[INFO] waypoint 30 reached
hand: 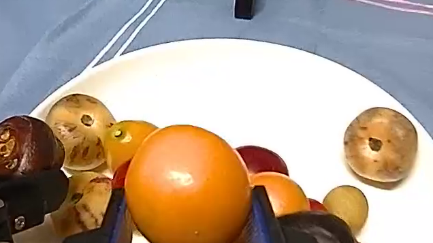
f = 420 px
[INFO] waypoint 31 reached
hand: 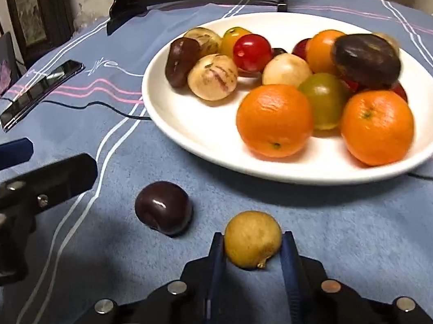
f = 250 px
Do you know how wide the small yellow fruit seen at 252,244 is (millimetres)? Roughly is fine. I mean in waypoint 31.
26
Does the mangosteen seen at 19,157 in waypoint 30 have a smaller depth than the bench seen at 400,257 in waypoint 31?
No
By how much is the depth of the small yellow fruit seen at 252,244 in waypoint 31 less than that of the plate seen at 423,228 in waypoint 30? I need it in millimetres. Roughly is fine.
86
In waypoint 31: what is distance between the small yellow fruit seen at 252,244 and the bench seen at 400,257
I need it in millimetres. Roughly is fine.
82
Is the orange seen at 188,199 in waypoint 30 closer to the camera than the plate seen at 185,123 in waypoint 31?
Yes
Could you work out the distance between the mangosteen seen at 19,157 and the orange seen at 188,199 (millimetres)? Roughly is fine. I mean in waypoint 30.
92
